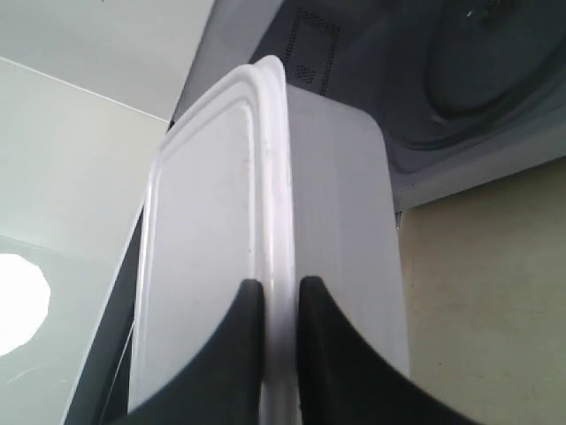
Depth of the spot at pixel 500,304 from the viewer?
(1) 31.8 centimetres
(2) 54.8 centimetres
(1)
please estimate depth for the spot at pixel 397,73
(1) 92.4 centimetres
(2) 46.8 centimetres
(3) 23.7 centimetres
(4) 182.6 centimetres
(2)
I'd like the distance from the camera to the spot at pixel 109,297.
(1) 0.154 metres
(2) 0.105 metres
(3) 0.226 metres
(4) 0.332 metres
(4)
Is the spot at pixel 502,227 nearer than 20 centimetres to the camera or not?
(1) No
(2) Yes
(1)
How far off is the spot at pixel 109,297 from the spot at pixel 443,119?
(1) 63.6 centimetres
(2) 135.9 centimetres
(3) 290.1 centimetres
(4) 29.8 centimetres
(4)
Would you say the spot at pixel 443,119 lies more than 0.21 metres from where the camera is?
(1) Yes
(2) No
(1)
